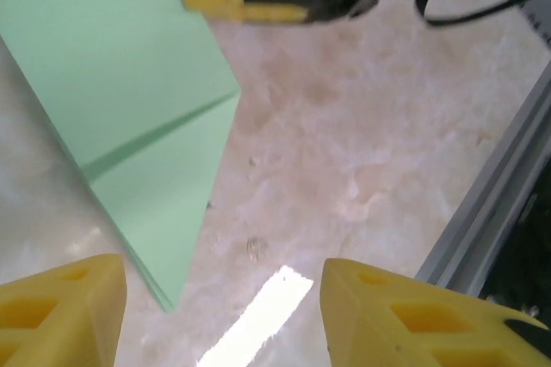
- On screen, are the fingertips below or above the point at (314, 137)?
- Below
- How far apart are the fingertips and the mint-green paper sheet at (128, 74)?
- Approximately 0.131 m
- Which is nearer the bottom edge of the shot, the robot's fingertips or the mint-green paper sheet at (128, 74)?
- The robot's fingertips
